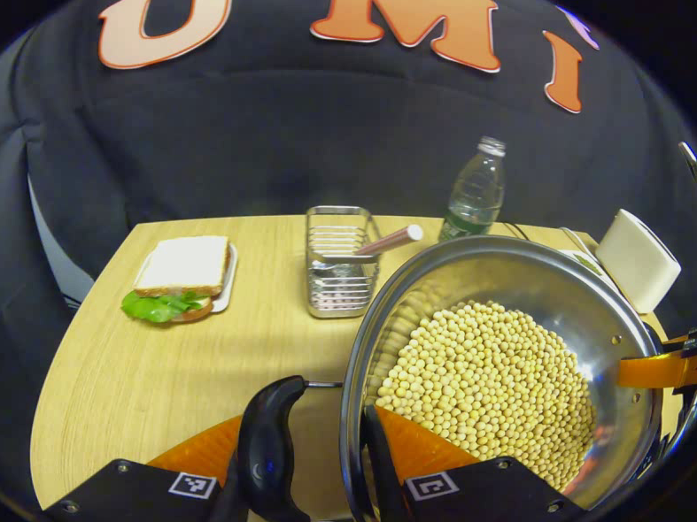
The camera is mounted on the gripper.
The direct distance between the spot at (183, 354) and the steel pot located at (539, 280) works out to 34 centimeters.
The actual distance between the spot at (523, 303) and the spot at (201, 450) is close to 27 centimeters.
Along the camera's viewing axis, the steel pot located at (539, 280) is 22 centimeters out.
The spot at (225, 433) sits 10 centimeters from the camera.
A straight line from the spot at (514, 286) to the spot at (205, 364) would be 29 centimeters long.
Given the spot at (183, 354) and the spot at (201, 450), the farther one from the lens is the spot at (183, 354).
